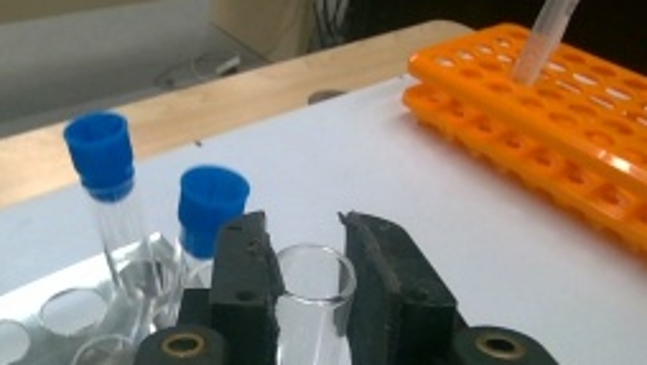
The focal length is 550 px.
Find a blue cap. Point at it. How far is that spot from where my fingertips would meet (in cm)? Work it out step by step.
Where the fingertips would meet: pixel (299, 284), depth ≈ 11.2 cm
Blue cap: pixel (215, 185), depth ≈ 12.2 cm
Ahead = object depth − fingertip depth = 12.2 − 11.2 = 1.0 cm
Right of the fingertips ≈ -1.8 cm
Down from the fingertips ≈ -2.1 cm
Straight-line distance = √(ahead² + right² + down²) = √(1.0² + (-1.8)² + (-2.1)²) = 2.9 cm
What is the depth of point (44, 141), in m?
0.393
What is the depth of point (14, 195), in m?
0.346
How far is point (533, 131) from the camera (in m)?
0.324
